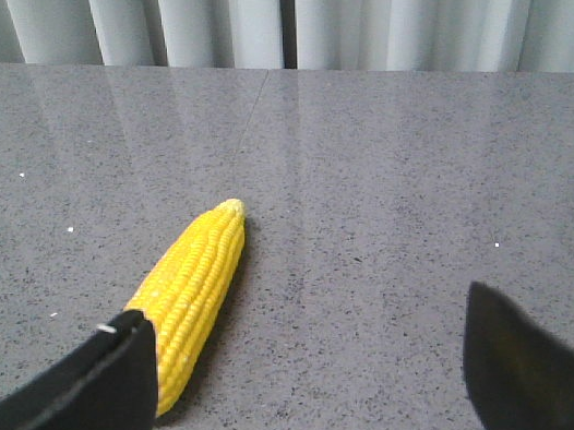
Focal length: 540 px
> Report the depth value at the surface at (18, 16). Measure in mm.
around 698 millimeters
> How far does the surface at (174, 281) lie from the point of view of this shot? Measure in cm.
around 32.3 centimeters
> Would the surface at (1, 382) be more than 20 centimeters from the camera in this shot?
yep
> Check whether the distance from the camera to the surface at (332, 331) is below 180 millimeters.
nope
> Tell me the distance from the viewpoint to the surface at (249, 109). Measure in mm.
around 596 millimeters
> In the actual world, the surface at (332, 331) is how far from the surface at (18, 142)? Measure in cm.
around 39.8 centimeters
